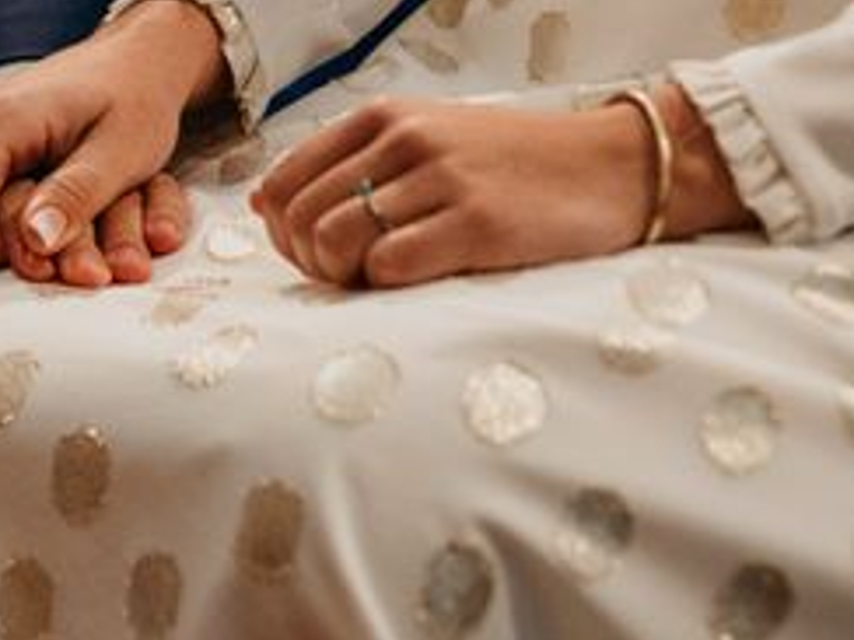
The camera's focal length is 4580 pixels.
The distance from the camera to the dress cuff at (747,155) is 181 centimeters.
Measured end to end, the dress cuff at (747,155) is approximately 8 centimeters.
